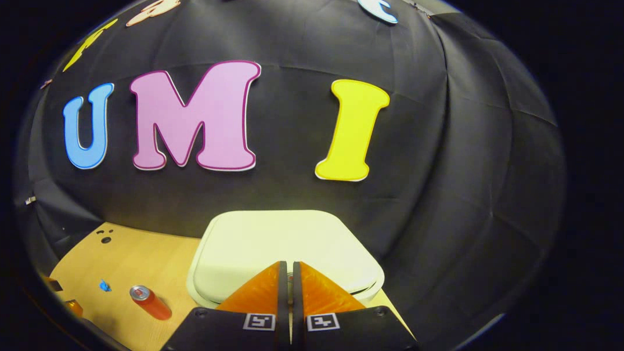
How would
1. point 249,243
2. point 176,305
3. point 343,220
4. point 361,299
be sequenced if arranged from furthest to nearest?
point 343,220
point 176,305
point 249,243
point 361,299

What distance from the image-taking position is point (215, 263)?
0.497 ft

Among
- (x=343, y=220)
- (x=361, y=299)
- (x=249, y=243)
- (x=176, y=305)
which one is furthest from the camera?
(x=343, y=220)

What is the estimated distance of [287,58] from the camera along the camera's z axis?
34.4 centimetres

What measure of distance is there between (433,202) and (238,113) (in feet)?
2.16

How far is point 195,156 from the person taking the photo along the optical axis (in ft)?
1.30

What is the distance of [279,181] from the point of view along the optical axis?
1.564ft

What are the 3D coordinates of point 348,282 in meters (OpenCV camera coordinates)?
(0.038, 0.112, 0.147)

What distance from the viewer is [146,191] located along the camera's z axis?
402mm

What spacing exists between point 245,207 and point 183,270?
0.32 metres

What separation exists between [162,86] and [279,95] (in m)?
0.30

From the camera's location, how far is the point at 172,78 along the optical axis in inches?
11.46

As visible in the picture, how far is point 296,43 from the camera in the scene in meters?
0.33

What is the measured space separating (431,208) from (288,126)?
21.48 inches

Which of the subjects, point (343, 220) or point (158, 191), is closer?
point (158, 191)

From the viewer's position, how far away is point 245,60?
12.77 inches

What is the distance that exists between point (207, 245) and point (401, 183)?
1.861 feet

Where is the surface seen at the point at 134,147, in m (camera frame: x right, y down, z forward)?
(-0.473, -0.098, 0.328)

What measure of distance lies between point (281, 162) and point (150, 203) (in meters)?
0.46

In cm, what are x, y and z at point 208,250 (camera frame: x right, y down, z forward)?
(-11.6, 9.6, 17.2)

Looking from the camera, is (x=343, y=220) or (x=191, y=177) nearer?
(x=191, y=177)

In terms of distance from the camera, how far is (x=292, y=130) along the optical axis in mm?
423
